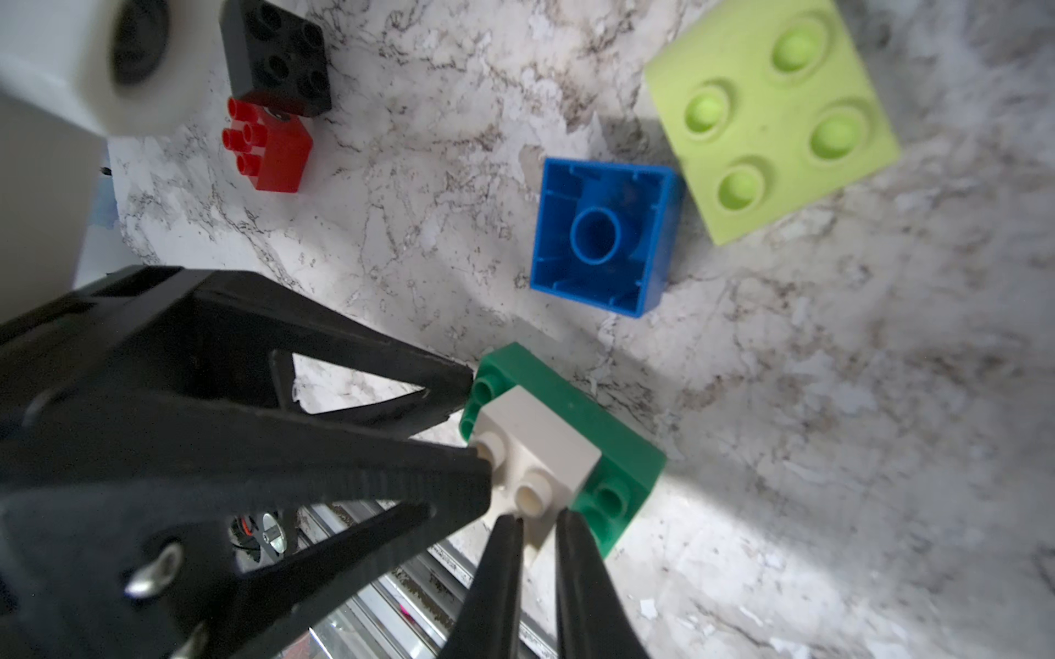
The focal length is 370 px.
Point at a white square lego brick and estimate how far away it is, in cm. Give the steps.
Pixel: (544, 458)
Edges: (472, 433), (566, 507)
Apparent span = √((566 - 472)² + (507 - 433)²) = 120 px
Real span ≈ 3.0 cm
Depth = focal length × real span / apparent span = 370 × 3.0 / 120 = 9.2 cm
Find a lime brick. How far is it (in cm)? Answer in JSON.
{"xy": [760, 85], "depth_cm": 7.0}
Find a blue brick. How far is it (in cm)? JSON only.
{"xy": [610, 209], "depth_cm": 9.0}
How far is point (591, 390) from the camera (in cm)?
12.5
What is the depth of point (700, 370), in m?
0.11
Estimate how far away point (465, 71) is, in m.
0.13
